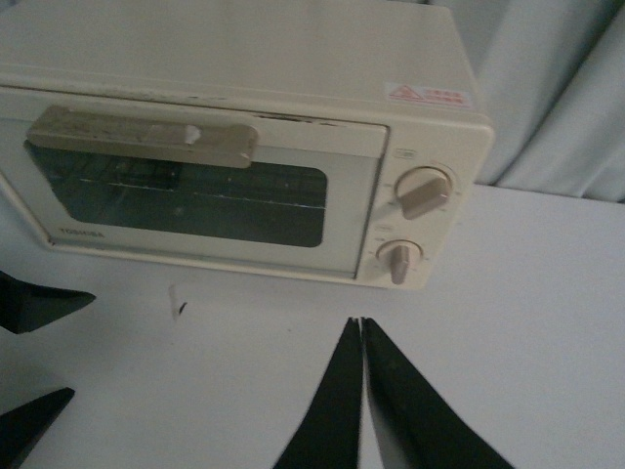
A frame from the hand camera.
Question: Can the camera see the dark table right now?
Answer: no

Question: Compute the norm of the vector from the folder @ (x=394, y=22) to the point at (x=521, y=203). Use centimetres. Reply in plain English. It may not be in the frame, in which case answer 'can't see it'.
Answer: can't see it

